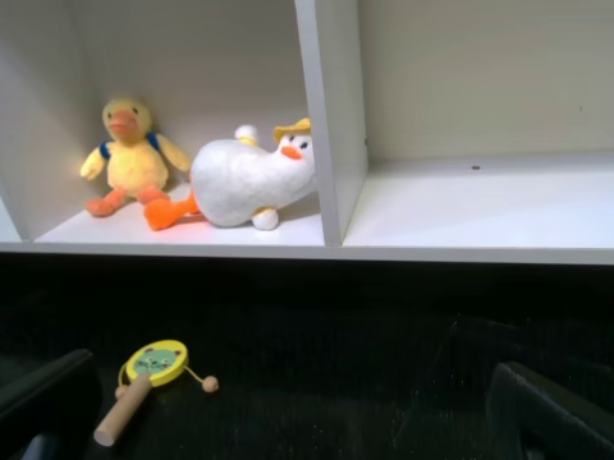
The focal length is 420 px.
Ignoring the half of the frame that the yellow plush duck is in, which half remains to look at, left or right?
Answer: Right.
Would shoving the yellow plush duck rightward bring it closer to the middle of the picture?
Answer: Yes.
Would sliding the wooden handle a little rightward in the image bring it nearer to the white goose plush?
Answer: Yes.
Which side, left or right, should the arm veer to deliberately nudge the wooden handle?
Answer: Left.
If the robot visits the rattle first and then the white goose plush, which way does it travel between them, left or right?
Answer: Right.
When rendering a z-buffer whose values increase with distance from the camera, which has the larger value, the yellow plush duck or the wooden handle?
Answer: The yellow plush duck.
